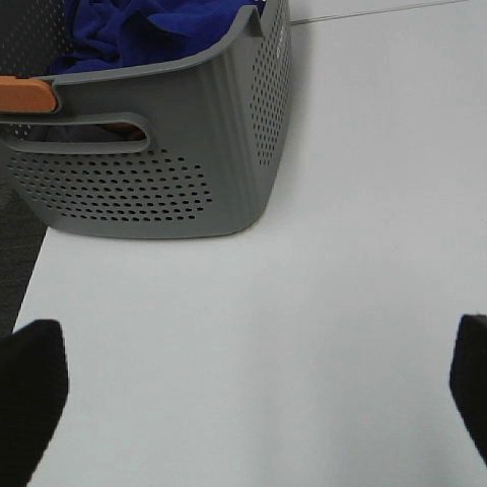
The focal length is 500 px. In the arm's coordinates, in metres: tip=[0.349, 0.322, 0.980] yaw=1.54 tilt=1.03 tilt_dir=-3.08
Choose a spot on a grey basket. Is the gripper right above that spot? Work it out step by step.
Grey basket: at (190, 153)
Going straight down, the gripper lands: below the picture
Gap right in the picture ≈ -0.070 m
Gap up in the picture ≈ 0.226 m
Picture right, in the arm's axes = (cos(yaw), sin(yaw)) = (cos(1.54), sin(1.54)) = (0.031, 1.000)
Picture up, in the arm's axes = (-sin(yaw), cos(yaw)) = (-1.000, 0.031)
Move = gap right × picture right + gap up × picture up = -0.070 × (0.031, 1.000) + 0.226 × (-1.000, 0.031) = (-0.228, -0.063) m
New position = tip + move = (0.349, 0.322) + (-0.228, -0.063) = (0.121, 0.259) m
Distance to move = √((-0.228)² + (-0.063)²) = 0.237 m
Lined up (within 0.02 m)? 0.237 ≥ 0.02, so no
